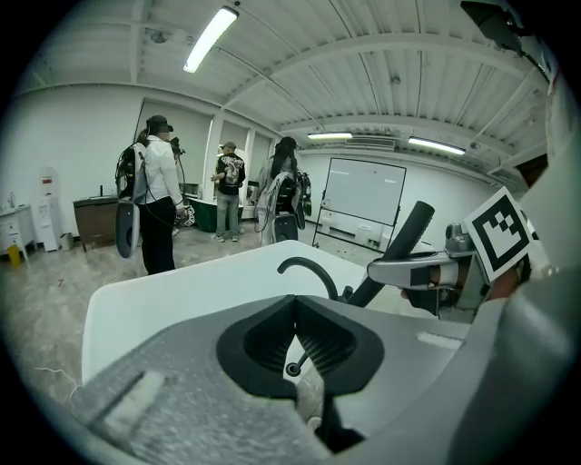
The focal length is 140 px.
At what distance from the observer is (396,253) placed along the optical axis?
0.474 feet

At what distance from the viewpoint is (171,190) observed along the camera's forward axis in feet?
2.781

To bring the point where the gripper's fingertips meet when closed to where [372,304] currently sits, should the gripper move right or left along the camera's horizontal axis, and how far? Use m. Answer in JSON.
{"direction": "right", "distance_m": 0.884}

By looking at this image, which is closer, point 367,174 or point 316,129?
point 367,174

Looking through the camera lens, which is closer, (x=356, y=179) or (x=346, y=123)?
(x=356, y=179)

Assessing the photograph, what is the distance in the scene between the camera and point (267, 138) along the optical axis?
351.6 centimetres

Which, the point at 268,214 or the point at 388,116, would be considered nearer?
the point at 268,214

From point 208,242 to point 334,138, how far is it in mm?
4092

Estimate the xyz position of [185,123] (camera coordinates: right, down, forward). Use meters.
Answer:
(-2.154, -2.118, 1.902)

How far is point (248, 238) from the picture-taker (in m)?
2.598

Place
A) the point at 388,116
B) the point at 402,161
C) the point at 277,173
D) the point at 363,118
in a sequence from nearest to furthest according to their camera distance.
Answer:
the point at 277,173
the point at 388,116
the point at 363,118
the point at 402,161

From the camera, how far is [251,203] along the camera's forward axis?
3918mm

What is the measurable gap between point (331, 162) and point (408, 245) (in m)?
2.319

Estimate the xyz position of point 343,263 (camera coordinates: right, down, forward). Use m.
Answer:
(0.384, 0.262, 1.003)

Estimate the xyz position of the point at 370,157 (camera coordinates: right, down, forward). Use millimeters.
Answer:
(2160, -2027, 3292)

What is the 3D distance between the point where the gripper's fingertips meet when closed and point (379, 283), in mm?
118

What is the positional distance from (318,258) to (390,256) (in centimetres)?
97.4

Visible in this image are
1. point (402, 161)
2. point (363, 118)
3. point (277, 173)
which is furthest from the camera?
point (402, 161)

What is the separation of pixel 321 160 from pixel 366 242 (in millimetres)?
2851

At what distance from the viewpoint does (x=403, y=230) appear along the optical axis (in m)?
0.141

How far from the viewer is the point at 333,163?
2.080 m

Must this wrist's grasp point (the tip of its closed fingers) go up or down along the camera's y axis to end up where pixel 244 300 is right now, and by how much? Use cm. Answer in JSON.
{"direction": "down", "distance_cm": 30.9}

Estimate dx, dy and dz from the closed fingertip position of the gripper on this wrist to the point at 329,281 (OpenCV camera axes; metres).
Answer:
(0.078, 0.068, 0.197)

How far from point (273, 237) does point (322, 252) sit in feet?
1.664

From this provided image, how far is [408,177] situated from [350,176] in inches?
92.51

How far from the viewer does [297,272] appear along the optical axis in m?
0.935

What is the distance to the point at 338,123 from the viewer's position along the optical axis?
7.923 feet
